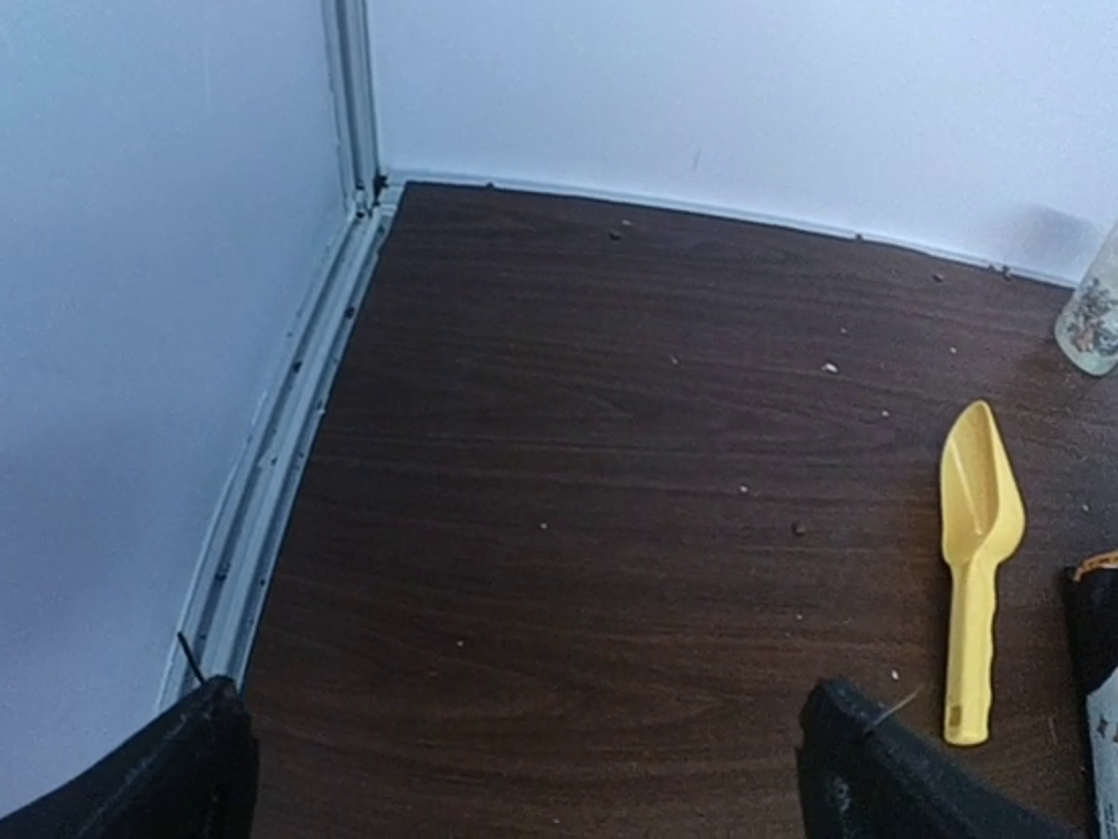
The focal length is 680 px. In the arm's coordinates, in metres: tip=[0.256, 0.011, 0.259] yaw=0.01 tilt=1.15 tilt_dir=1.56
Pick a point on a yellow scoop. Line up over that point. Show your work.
Yellow scoop: at (977, 486)
Spot straight below the gripper: (496, 824)
Error right in the picture ≈ 0.305 m
Error up in the picture ≈ 0.172 m
Picture right, in the arm's axes = (cos(yaw), sin(yaw)) = (cos(0.01), sin(0.01)) = (1.000, 0.010)
Picture up, in the arm's axes = (-sin(yaw), cos(yaw)) = (-0.010, 1.000)
Move = error right × picture right + error up × picture up = 0.305 × (1.000, 0.010) + 0.172 × (-0.010, 1.000) = (0.303, 0.175) m
Goal = tip + move = (0.256, 0.011) + (0.303, 0.175) = (0.559, 0.186) m
Distance to move = √(0.303² + 0.175²) = 0.350 m
Lined up before the move (within 0.02 m)? 0.350 ≥ 0.02, so no
